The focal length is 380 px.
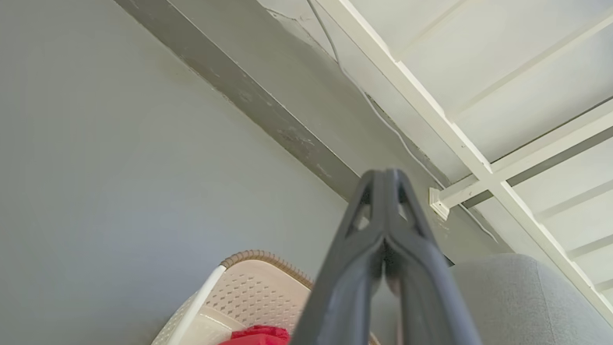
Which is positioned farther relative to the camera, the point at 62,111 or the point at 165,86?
the point at 165,86

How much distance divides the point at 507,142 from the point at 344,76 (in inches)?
20.73

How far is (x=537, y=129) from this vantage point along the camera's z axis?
1.00m

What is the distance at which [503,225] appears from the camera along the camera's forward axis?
118.8cm

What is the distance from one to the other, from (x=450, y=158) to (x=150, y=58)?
2.700ft

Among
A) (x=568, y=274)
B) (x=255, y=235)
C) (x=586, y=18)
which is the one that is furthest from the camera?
(x=568, y=274)

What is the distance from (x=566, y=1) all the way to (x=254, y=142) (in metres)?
0.78

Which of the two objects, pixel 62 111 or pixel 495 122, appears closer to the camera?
pixel 62 111

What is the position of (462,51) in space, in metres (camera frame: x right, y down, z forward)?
(0.403, -0.316, 0.933)

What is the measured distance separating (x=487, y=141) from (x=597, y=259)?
474 mm

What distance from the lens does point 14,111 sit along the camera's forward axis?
0.50 metres

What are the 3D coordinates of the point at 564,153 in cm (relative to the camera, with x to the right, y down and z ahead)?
(72.3, -5.4, 96.9)

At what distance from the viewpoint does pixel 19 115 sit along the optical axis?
50.2 centimetres

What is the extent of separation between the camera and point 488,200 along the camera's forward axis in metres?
1.14

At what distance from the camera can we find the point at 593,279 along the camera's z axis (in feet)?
3.40

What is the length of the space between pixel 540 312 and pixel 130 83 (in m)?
0.72

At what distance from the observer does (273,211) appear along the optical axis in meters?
0.70

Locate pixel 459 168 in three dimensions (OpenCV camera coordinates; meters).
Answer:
(0.467, -0.012, 1.108)

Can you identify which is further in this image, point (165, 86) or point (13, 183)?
point (165, 86)

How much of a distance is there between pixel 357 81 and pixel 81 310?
806 millimetres

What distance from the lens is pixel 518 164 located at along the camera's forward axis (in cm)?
83.6

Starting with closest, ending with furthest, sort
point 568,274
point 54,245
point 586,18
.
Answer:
point 54,245 → point 586,18 → point 568,274

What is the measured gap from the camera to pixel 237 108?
2.514 feet
